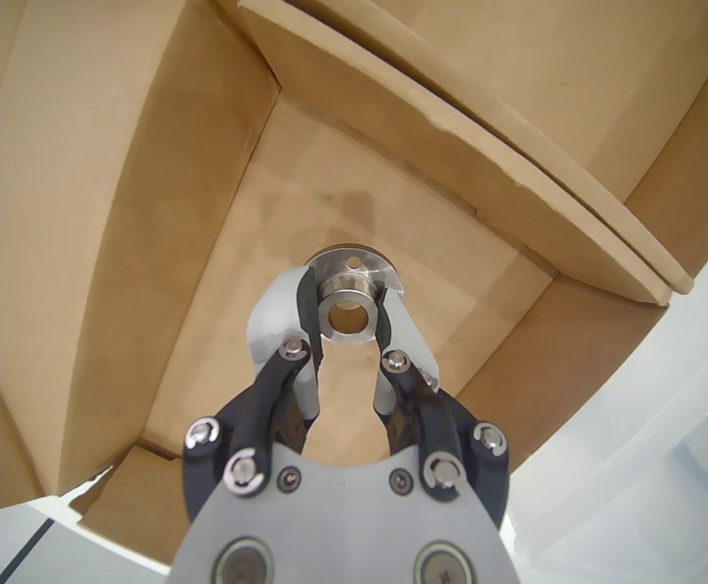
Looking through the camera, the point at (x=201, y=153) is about 12 centimeters away.
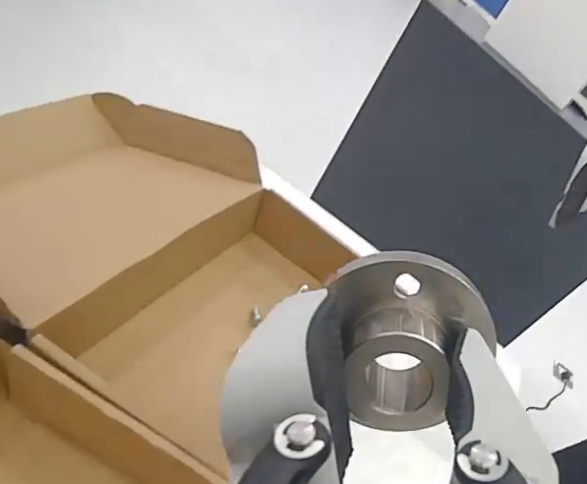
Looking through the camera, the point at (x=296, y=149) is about 243 centimeters away.
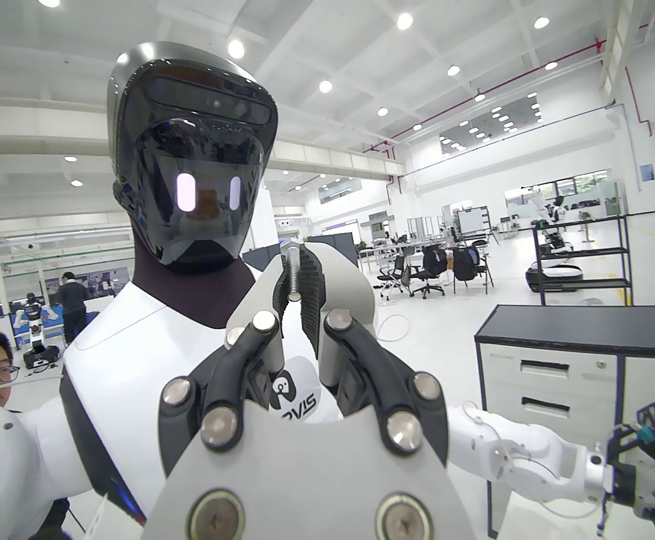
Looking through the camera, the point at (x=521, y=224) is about 552 centimeters away.
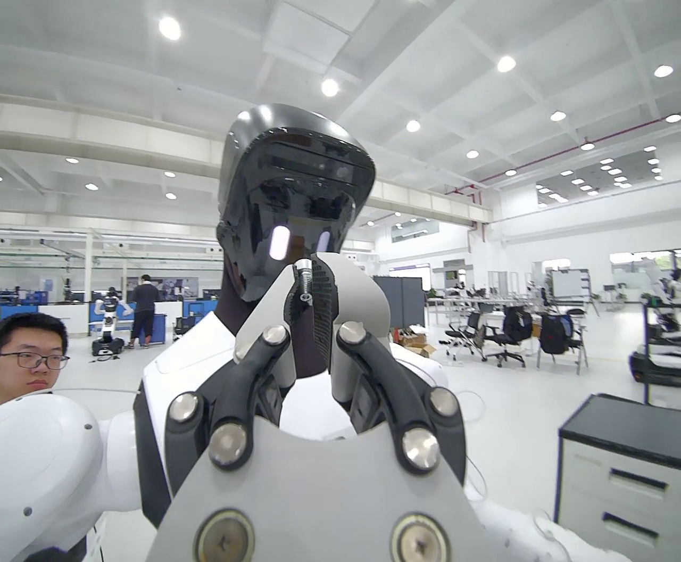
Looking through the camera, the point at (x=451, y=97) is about 397 centimeters away.
